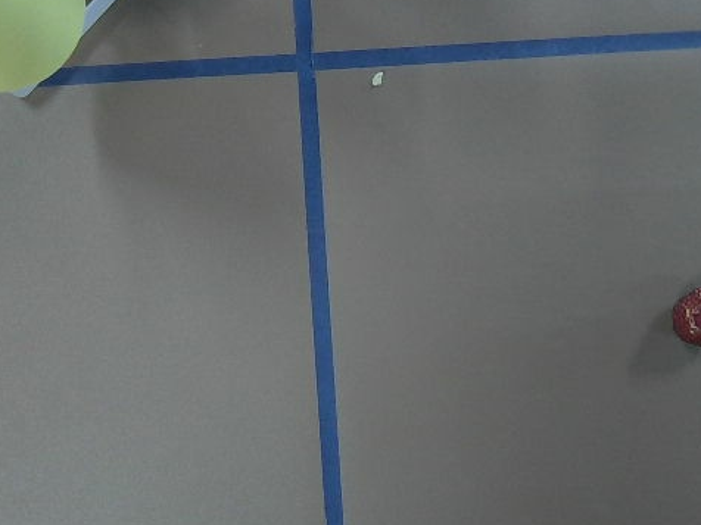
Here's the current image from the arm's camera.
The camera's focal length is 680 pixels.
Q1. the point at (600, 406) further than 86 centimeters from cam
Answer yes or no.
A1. No

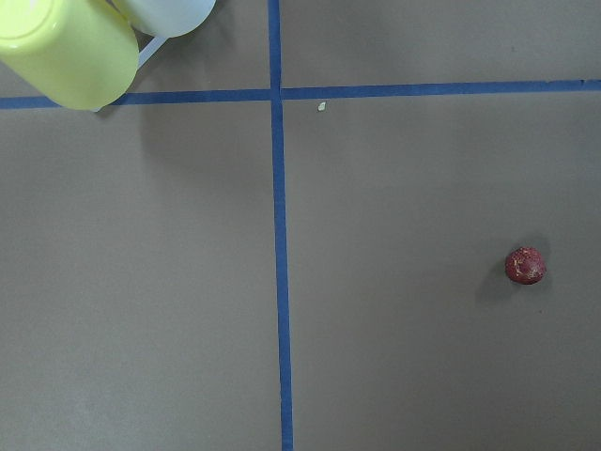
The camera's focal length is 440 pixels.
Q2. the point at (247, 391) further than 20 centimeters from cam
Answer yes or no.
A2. Yes

